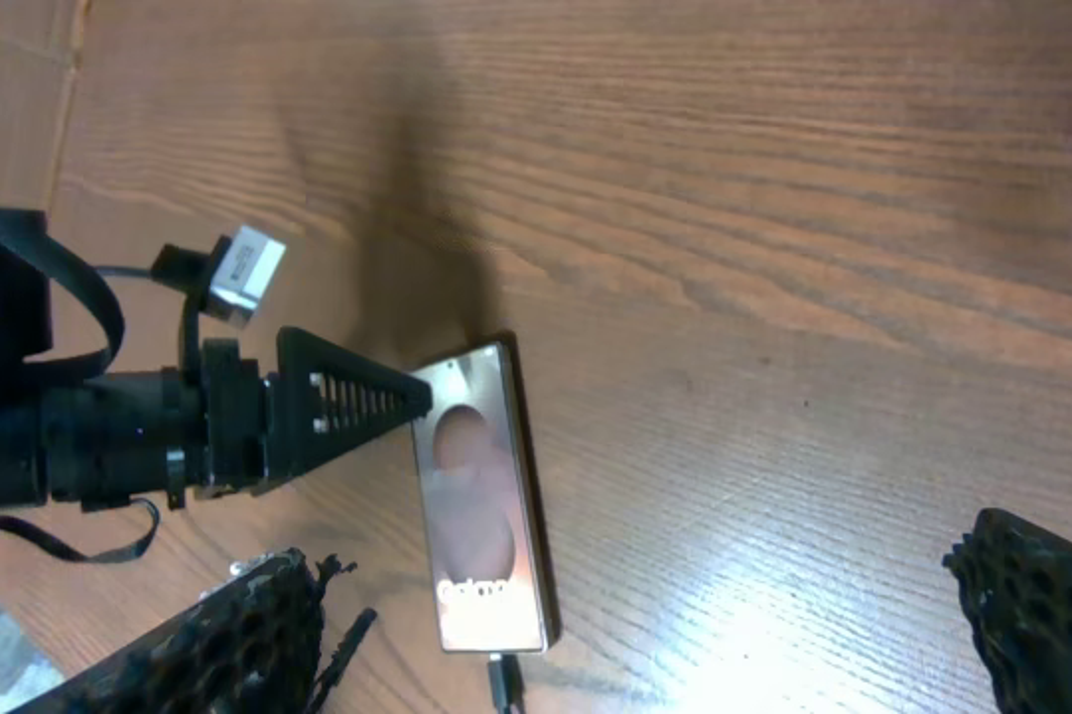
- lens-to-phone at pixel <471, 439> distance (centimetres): 35
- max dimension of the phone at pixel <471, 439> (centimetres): 16
